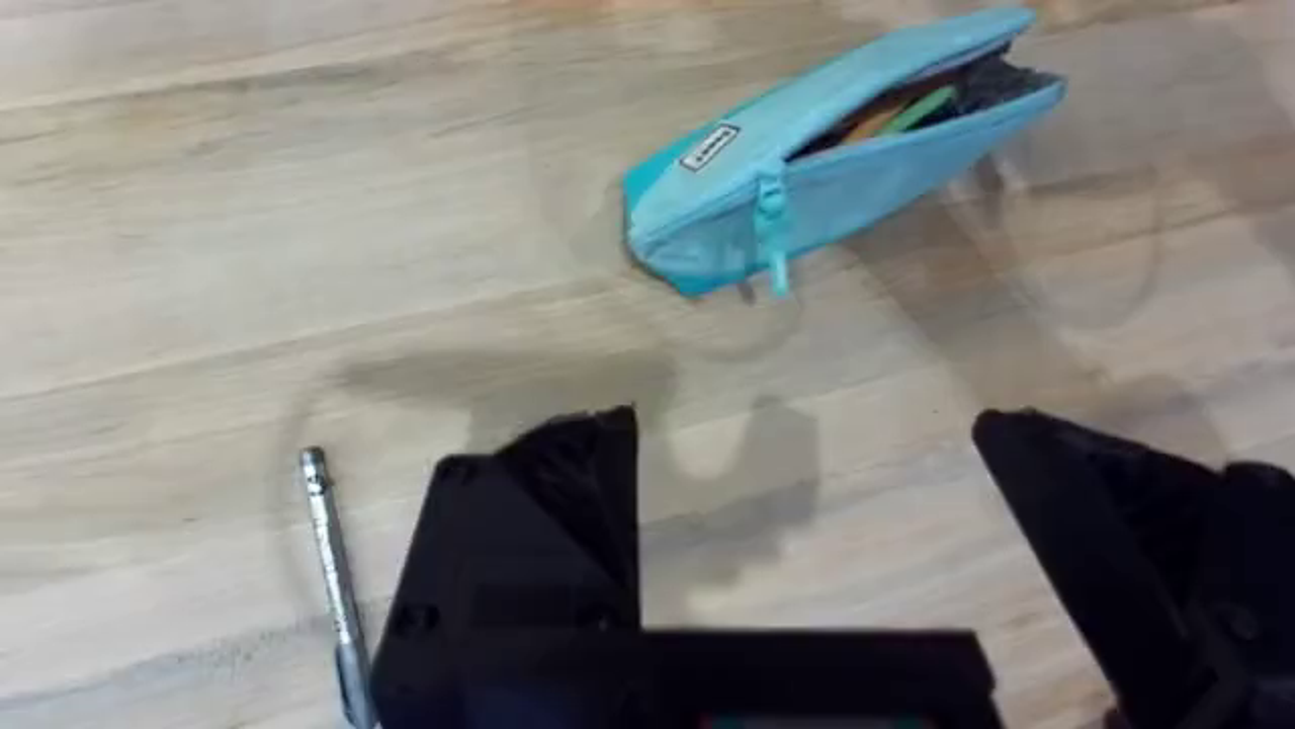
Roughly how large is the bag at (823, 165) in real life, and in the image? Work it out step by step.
Physical size ≈ 22.3 cm
Opposite edges: (641, 264), (1010, 64)
Apparent size = √((1010 − 641)² + (264 − 64)²) = 420 px
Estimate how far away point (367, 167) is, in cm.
38.5
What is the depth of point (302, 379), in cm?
37.4
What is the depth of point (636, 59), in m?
0.413
